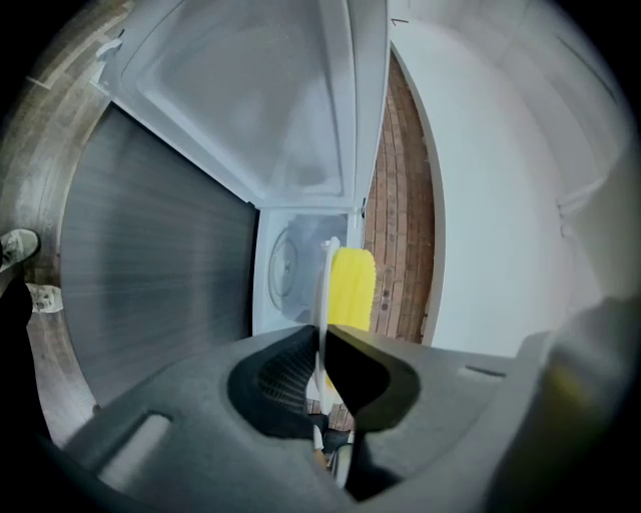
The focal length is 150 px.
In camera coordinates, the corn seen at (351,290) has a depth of 13.6 cm.
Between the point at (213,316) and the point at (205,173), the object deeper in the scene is the point at (213,316).
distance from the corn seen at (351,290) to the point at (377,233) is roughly 68.1 cm
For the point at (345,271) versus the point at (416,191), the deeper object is the point at (416,191).
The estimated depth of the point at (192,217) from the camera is 18.7 cm.
